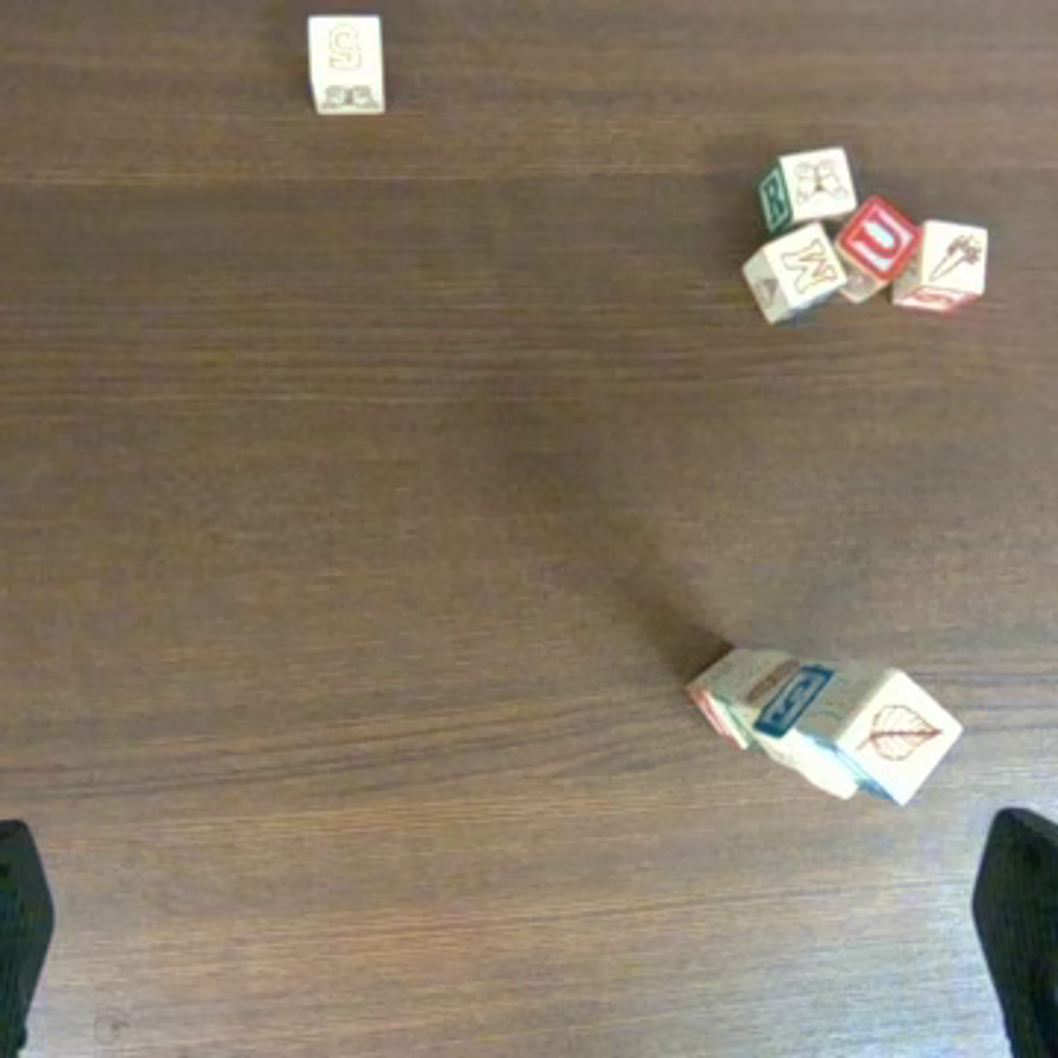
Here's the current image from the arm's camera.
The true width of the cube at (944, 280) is 3.3 centimeters.
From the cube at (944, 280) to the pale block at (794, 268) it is 7.0 centimeters.
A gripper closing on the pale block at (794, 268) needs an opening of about 3.7 centimeters.
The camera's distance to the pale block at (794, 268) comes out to 42.0 centimeters.
